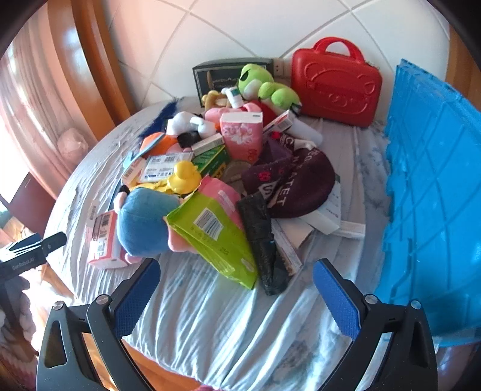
Scanning the photo from top to bottom, do you reach the green frog plush at (264, 87) after the black pouch at (261, 235)?
No

Pulled directly away from the camera, would the green frog plush at (264, 87) lead the way ahead of the green packet at (216, 235)?
Yes

If y increases upward from the bottom of the image, is the y of the green frog plush at (264, 87) minus the y of the black pouch at (261, 235) positive or negative?
Positive

Suppose the red case at (336, 84) gets nudged to the right in the picture; would it end up more centred?
No

Which wording, closer to or farther from, turns 'the green frog plush at (264, 87) is ___ the lens than the black pouch at (261, 235)' into an incorrect statement?
Closer to

